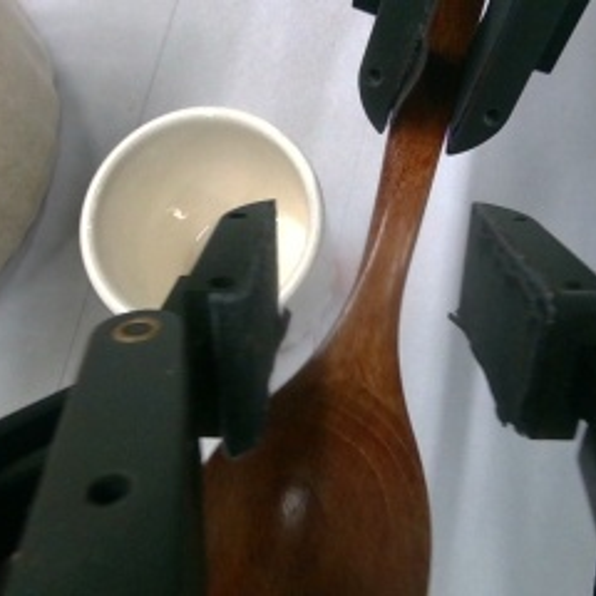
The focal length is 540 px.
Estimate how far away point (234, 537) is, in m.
0.08
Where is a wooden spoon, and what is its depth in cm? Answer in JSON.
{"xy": [314, 502], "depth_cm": 8.4}
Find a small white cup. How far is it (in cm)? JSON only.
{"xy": [204, 160], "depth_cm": 15.8}
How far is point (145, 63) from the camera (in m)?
0.23
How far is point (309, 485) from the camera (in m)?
0.08
